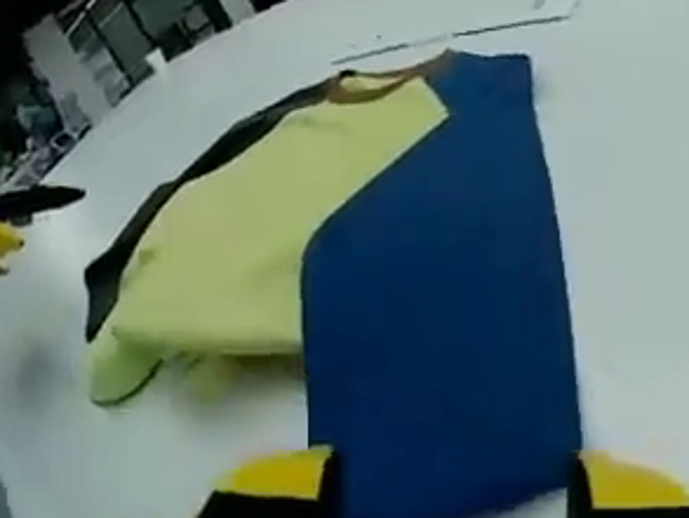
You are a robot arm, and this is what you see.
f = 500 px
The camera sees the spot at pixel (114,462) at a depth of 26.0 cm.
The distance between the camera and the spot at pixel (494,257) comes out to 20.3 cm.
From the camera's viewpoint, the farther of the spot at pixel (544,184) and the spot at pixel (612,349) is the spot at pixel (544,184).
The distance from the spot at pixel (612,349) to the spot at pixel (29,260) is 88.9 cm.
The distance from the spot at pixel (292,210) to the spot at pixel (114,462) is 19.9 cm.
